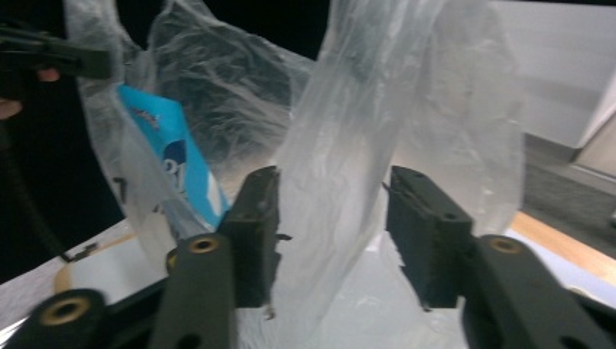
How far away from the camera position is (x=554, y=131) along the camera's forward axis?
4.834 feet

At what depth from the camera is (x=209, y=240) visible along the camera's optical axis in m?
0.071

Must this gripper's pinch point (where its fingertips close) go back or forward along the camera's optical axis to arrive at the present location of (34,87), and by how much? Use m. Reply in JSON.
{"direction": "forward", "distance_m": 0.162}

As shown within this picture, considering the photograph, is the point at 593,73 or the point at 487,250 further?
the point at 593,73

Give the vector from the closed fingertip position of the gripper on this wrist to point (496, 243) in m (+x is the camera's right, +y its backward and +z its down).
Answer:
(0.032, 0.045, 0.008)

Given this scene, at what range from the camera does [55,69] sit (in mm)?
257

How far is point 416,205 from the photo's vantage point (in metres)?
0.082

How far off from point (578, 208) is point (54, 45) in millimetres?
1647

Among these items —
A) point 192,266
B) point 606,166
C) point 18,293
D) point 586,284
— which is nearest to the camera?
point 192,266

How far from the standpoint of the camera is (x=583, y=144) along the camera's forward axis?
4.799 ft

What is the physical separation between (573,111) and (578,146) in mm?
173

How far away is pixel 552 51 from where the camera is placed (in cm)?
132.8

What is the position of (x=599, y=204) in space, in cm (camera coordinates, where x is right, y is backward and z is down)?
(116.9, -125.6, 12.1)

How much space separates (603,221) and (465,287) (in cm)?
157.0

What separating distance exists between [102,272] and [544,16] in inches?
67.52

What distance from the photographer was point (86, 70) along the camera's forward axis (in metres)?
0.254

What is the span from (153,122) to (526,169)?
1.668 meters

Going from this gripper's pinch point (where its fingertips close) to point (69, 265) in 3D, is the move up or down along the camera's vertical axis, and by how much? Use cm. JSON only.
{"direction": "down", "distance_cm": 12.5}

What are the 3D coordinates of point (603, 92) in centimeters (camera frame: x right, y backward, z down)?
(120.0, -127.2, -33.1)

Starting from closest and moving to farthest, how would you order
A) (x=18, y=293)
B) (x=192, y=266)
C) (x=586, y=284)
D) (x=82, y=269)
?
(x=192, y=266)
(x=586, y=284)
(x=82, y=269)
(x=18, y=293)

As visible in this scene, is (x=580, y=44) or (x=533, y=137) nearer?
(x=580, y=44)

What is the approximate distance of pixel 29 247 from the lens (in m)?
1.070

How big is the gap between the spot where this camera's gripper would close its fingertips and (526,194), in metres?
1.540

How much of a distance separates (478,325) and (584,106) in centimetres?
175.0

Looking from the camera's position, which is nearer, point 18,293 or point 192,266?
point 192,266

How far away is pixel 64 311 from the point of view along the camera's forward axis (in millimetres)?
54

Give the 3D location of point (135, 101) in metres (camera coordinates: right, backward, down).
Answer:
(-0.131, -0.239, -0.056)
